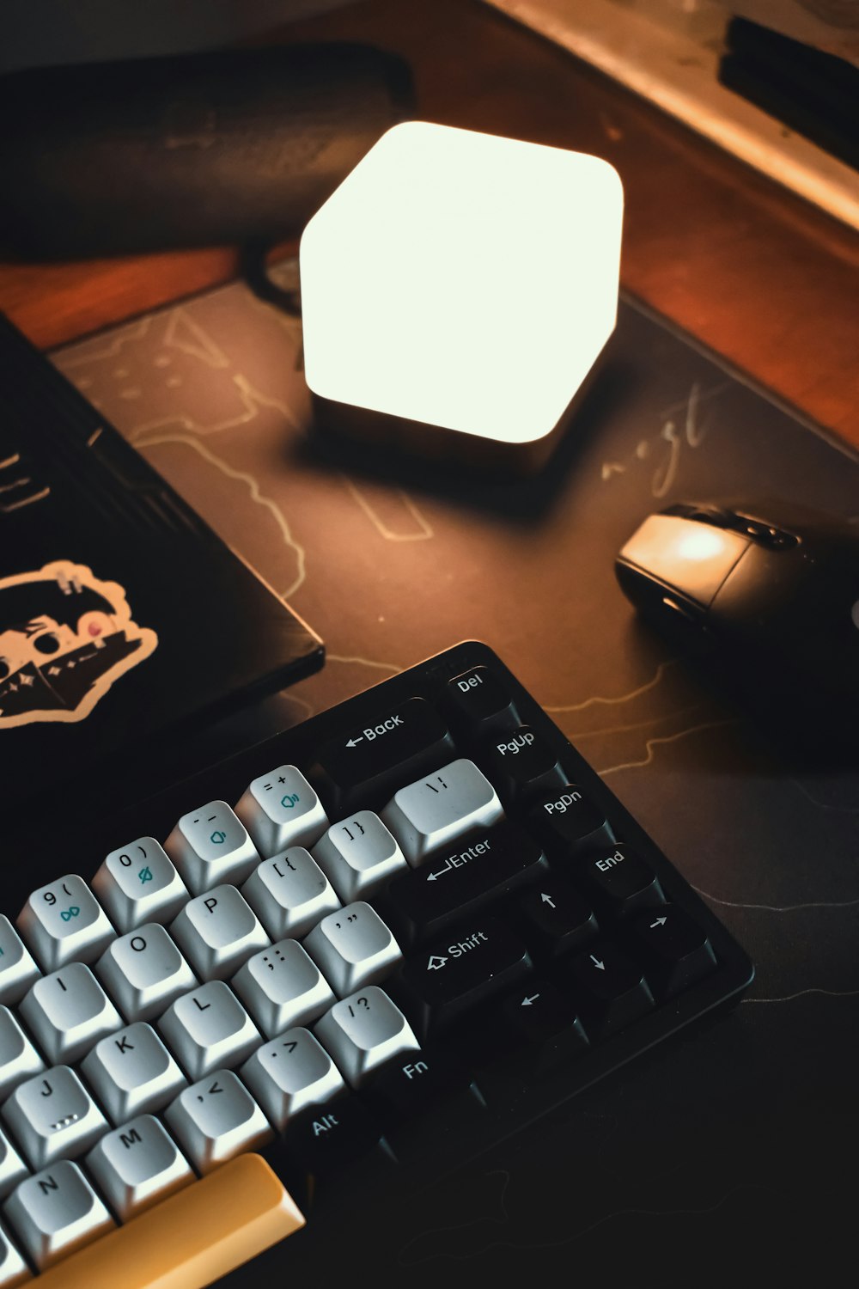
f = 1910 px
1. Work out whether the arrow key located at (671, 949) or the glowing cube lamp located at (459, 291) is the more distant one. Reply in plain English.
Comparing the arrow key located at (671, 949) with the glowing cube lamp located at (459, 291), the object at greater depth is the glowing cube lamp.
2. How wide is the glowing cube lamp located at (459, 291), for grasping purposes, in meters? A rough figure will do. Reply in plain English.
From the image, the width of the glowing cube lamp located at (459, 291) is estimated at 0.09 m.
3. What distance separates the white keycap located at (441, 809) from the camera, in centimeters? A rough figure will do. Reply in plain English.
The white keycap located at (441, 809) is at a depth of 46 cm.
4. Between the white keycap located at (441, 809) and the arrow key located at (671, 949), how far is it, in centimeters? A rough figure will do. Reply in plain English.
The distance from the arrow key located at (671, 949) to the white keycap located at (441, 809) is 6 cm.
